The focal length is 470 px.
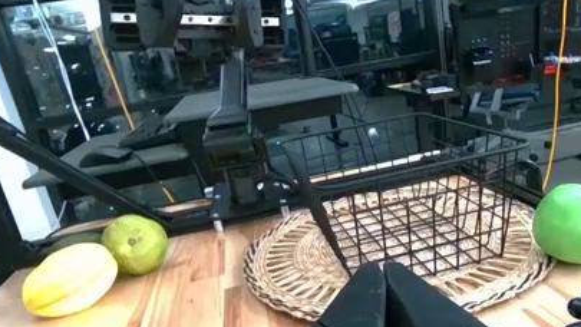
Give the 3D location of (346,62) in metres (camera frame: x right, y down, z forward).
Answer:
(0.448, -0.785, 3.687)

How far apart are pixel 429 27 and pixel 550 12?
1.39 m

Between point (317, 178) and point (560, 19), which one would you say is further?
point (560, 19)

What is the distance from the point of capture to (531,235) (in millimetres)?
498

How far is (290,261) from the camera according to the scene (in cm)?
56.3

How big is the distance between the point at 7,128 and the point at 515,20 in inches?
89.52

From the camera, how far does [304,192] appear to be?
2.366 ft

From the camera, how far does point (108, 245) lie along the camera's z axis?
0.60 metres

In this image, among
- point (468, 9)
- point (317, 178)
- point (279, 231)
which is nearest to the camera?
point (279, 231)

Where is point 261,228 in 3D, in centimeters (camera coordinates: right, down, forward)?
(-4.1, 9.8, 70.0)

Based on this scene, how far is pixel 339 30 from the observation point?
364.1cm

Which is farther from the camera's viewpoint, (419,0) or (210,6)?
(419,0)

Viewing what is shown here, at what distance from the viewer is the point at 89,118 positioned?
12.424ft

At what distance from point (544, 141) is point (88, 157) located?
3.28 metres

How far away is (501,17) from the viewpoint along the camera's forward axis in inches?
88.70

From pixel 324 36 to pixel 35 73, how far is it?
2.18 metres

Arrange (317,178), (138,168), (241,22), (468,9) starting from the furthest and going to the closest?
(468,9) → (138,168) → (317,178) → (241,22)

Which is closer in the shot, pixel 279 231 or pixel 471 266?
pixel 471 266

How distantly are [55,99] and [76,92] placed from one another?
0.566 ft

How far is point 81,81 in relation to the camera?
374.8 centimetres

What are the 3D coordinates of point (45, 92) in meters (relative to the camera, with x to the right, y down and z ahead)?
(-1.827, -0.522, 3.763)

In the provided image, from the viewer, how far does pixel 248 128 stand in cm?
71.9

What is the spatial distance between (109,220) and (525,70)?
2.19 metres
